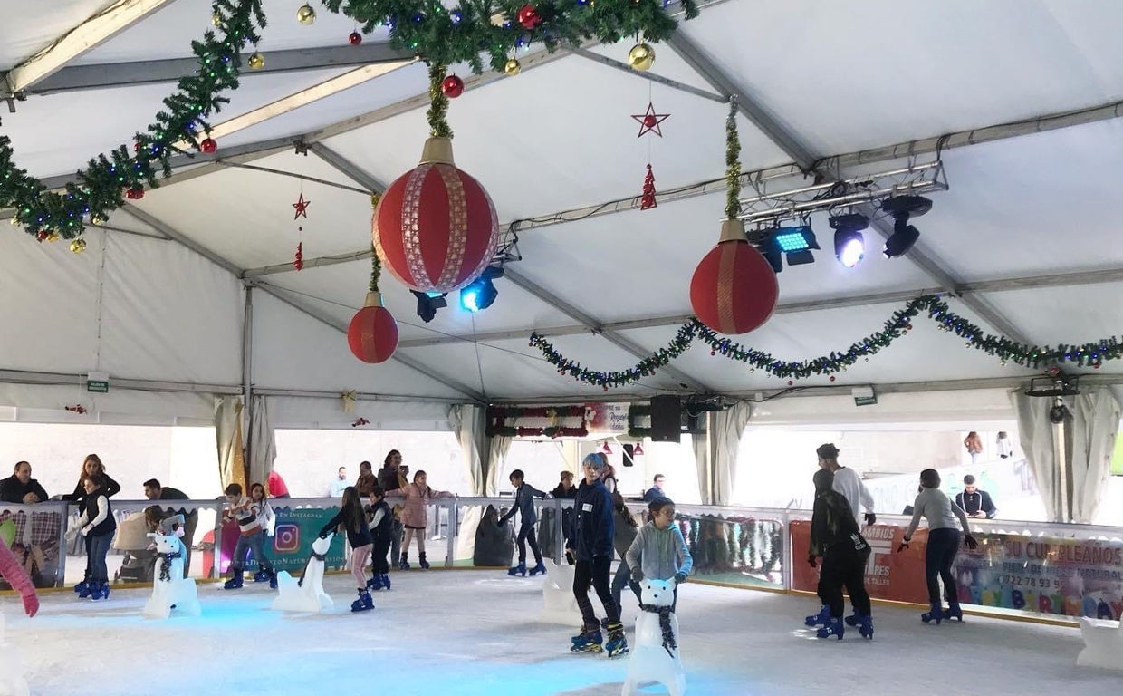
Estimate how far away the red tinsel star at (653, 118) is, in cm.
703.1
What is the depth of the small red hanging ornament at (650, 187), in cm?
717.6
